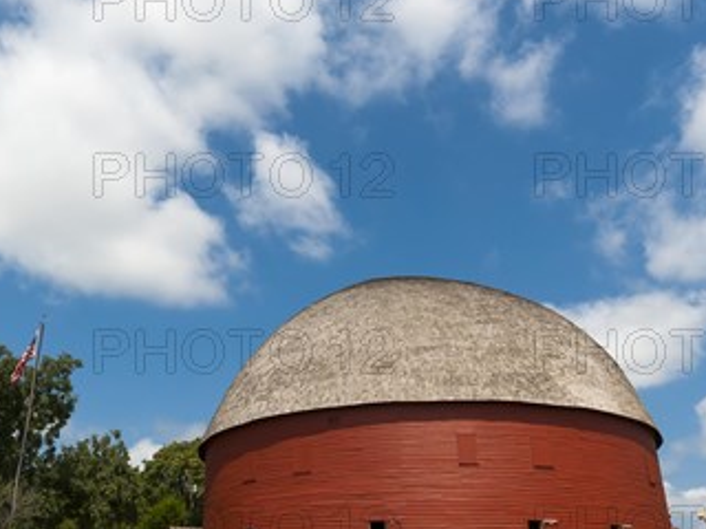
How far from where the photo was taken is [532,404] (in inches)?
1245

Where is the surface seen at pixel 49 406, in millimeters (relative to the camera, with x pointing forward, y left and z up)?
(52450, 17982, -8470)

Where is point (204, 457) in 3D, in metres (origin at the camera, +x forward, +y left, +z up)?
(38.75, 6.47, -8.38)

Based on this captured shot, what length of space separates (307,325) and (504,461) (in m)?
10.3

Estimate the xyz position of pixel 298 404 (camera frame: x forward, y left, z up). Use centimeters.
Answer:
(3270, 199, -512)

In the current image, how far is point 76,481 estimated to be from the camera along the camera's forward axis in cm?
5369

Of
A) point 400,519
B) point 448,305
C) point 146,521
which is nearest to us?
point 400,519

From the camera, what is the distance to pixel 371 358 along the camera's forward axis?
33.2 meters

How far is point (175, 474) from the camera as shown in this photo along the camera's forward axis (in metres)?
74.9

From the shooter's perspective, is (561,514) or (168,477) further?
(168,477)

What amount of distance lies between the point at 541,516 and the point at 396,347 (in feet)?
25.2

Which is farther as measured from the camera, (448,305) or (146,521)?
(146,521)

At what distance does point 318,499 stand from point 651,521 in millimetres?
12682

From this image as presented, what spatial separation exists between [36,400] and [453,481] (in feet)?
102

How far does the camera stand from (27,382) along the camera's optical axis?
51.8 metres

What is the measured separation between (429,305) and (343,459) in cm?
765

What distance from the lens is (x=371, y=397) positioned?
31.5 m

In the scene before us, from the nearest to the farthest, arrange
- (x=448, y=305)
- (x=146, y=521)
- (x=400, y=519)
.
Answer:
1. (x=400, y=519)
2. (x=448, y=305)
3. (x=146, y=521)

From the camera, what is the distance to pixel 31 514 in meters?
49.6

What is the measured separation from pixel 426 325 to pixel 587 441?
7.08m

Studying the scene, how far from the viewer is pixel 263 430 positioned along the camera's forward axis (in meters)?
33.5

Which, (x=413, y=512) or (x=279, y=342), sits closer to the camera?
(x=413, y=512)

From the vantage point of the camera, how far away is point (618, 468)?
3326 centimetres
